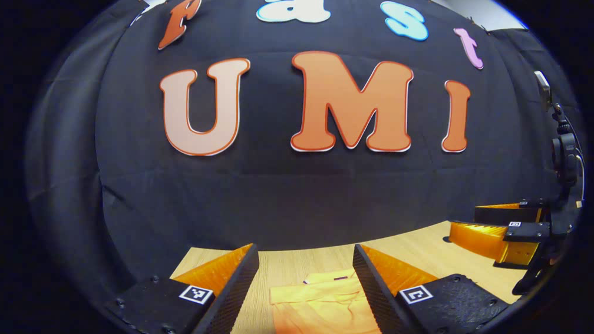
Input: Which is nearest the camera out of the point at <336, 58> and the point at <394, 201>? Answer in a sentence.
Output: Depth-wise, of the point at <336, 58> and the point at <394, 201>, the nearer is the point at <336, 58>.
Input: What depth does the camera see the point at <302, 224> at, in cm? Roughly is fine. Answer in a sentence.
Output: The camera is separated from the point at <302, 224> by 56 cm.
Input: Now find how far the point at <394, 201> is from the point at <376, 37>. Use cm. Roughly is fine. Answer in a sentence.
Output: The distance separating the point at <376, 37> and the point at <394, 201> is roughly 59 cm.
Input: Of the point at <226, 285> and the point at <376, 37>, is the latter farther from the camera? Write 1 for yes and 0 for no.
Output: 1
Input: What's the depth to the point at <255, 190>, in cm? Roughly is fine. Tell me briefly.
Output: The depth of the point at <255, 190> is 51 cm.
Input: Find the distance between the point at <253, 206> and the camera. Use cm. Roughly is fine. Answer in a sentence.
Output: In camera coordinates, the point at <253, 206> has a depth of 53 cm.
